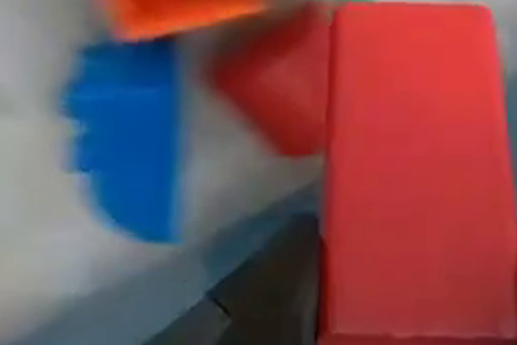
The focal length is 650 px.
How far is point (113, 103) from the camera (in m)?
0.147
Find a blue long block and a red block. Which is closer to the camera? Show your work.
Blue long block: at (121, 103), depth ≈ 14.8 cm
Red block: at (423, 281), depth ≈ 9.0 cm
Compare the depths: 9.0 < 14.8
Closer to the camera: red block
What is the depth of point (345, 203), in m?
0.095
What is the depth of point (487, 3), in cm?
18.2
